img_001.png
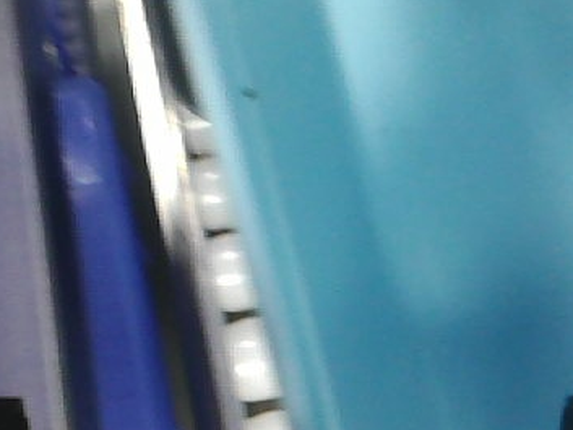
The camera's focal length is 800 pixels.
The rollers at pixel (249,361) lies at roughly 27 cm from the camera.
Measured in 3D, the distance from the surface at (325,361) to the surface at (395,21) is 10 cm.
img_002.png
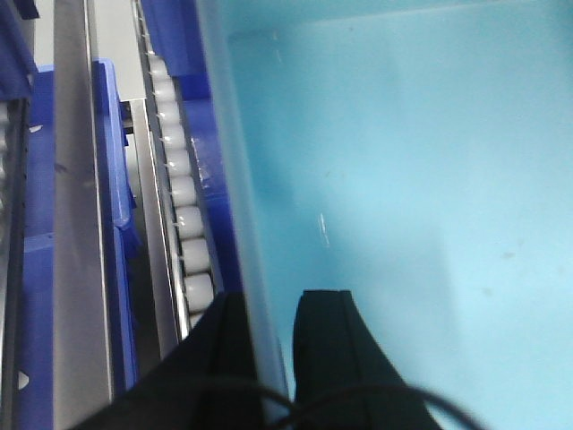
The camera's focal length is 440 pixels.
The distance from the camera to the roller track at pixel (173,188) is 42 cm.
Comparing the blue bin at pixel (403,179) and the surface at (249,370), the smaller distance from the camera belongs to the surface at (249,370).
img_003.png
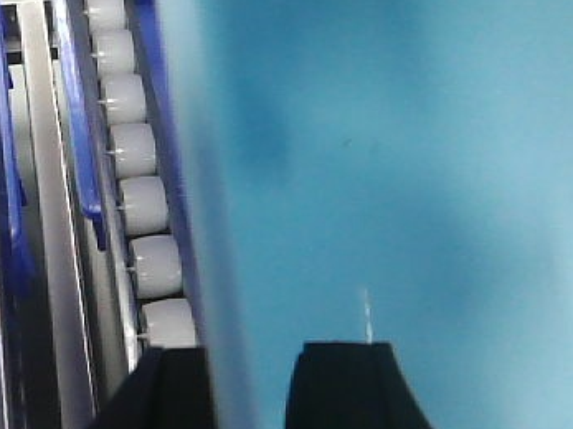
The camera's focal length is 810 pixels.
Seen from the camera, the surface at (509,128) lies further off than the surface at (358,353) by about 9 cm.
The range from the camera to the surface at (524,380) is 19 cm.
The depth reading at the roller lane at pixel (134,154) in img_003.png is 42 cm.
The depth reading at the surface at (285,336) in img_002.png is 17 cm.
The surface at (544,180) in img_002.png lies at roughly 19 cm from the camera.
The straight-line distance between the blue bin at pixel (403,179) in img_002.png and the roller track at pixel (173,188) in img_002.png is 27 cm.
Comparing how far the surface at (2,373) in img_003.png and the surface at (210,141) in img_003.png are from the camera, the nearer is the surface at (210,141) in img_003.png.
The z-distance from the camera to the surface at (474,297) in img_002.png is 18 cm.
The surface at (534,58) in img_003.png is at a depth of 20 cm.
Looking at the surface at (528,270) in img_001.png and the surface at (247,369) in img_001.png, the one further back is the surface at (247,369) in img_001.png.
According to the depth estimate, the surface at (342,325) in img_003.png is 19 cm from the camera.
